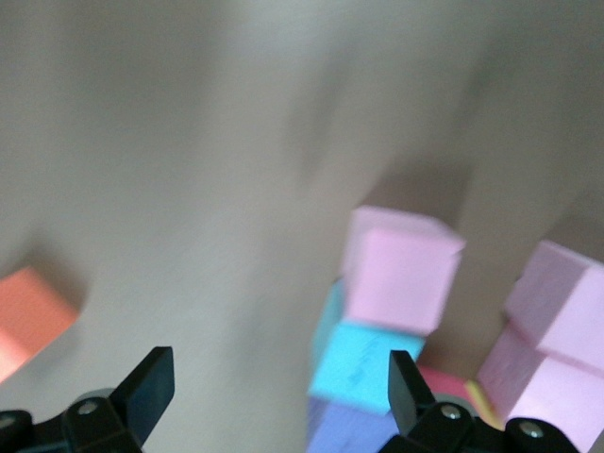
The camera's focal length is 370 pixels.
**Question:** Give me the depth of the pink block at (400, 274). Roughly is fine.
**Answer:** 23 centimetres or so.

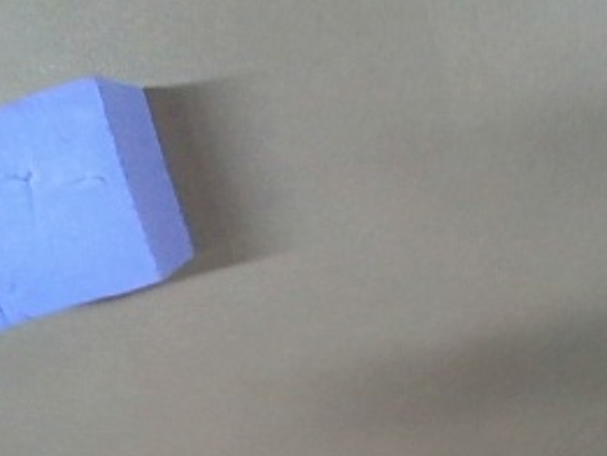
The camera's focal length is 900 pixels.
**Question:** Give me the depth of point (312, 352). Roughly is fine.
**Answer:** 31 centimetres or so.

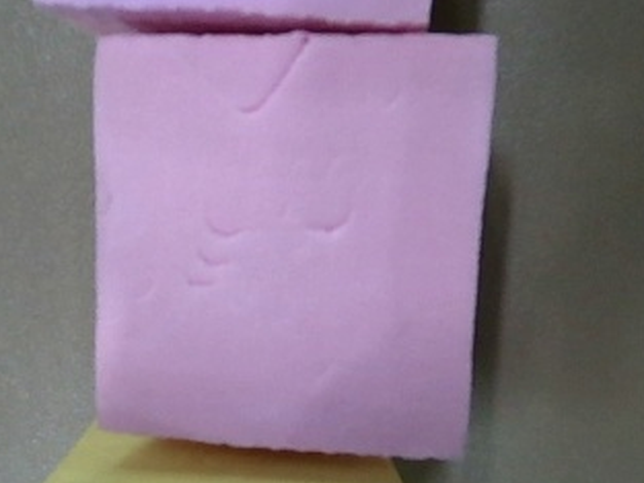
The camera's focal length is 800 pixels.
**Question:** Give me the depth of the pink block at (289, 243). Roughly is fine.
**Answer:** 12 centimetres or so.

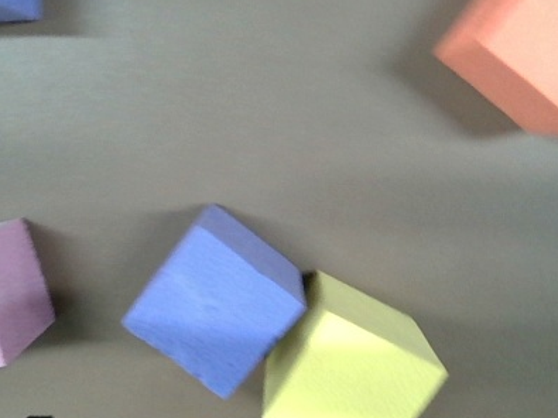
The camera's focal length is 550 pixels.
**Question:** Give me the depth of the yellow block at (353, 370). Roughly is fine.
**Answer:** 24 centimetres or so.

